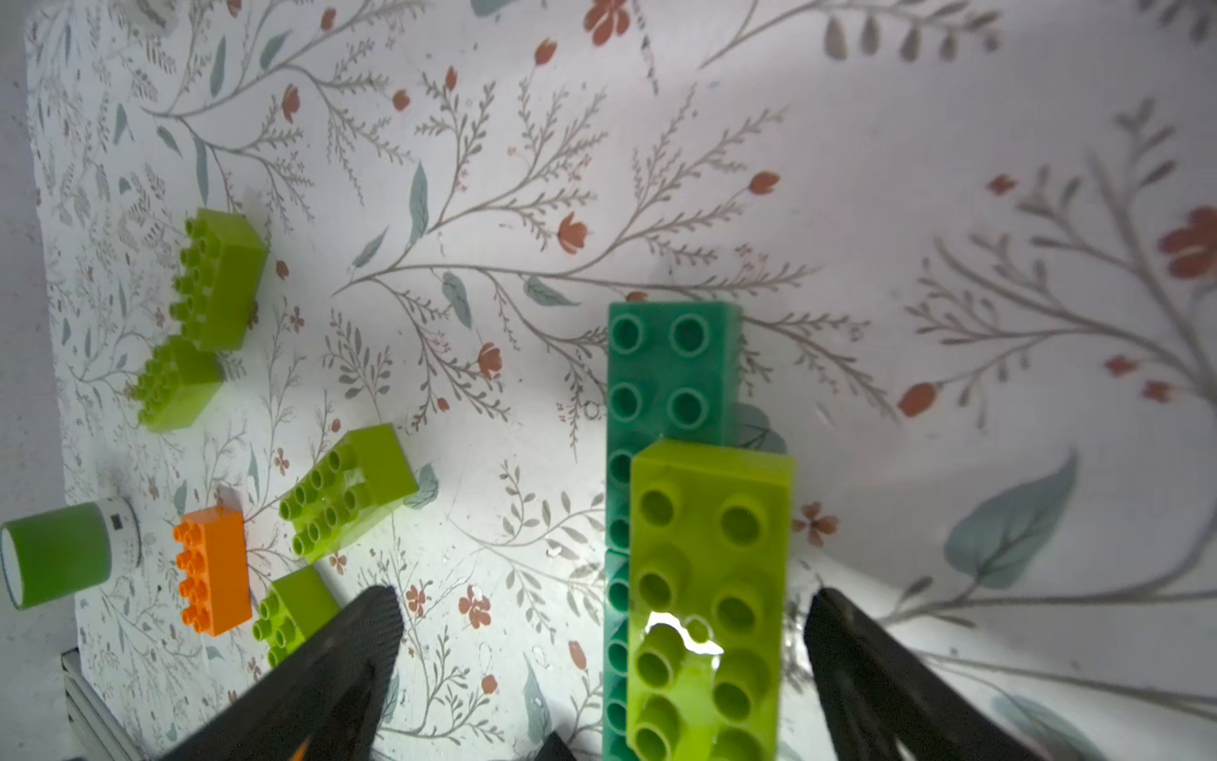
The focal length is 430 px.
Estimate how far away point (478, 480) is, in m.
0.167
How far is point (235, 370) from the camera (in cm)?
25.1
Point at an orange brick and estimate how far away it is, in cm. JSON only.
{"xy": [209, 532], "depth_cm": 24.7}
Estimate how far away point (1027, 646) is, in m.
0.093
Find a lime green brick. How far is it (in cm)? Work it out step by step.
Pixel: (707, 495)
Edges: (631, 598), (782, 608)
Size in pixels = √((782 - 631)² + (608 - 598)²) = 151 px
Actual size ≈ 3.0 cm
Depth = focal length × actual size / size in pixels = 430 × 3.0 / 151 = 8.5 cm
